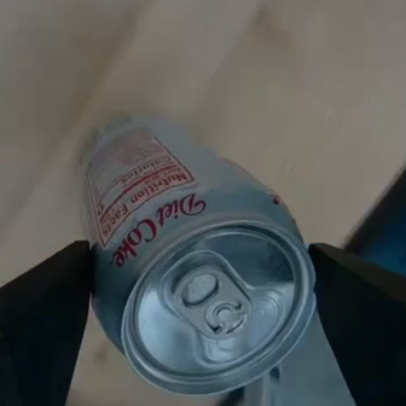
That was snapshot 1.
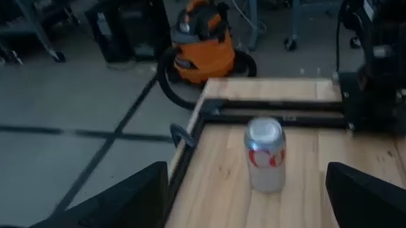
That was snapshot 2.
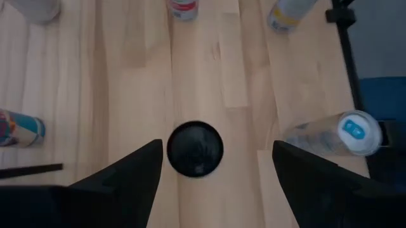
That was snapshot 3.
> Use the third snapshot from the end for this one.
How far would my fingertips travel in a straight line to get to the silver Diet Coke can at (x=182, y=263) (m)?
~0.014 m
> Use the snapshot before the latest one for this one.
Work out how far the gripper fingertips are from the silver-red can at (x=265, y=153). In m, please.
~0.325 m
